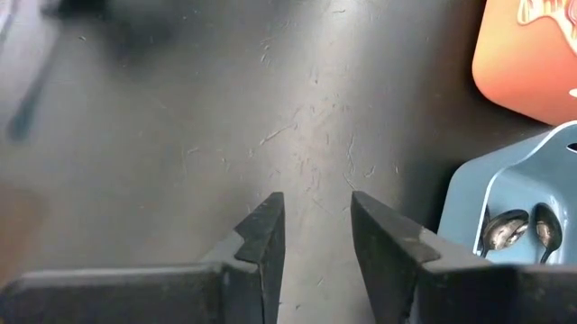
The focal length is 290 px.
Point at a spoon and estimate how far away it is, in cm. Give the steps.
Location: (550, 232)
Edge pixels: (545, 204), (552, 252)
Span in the image = √((552 − 545)² + (252 − 204)²) = 49 px
True span ≈ 5.3 cm
Depth = focal length × true span ÷ span in the image = 290 × 5.3 ÷ 49 = 31.4 cm
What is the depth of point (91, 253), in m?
0.268
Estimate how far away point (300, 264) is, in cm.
29.4
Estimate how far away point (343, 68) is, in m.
0.330
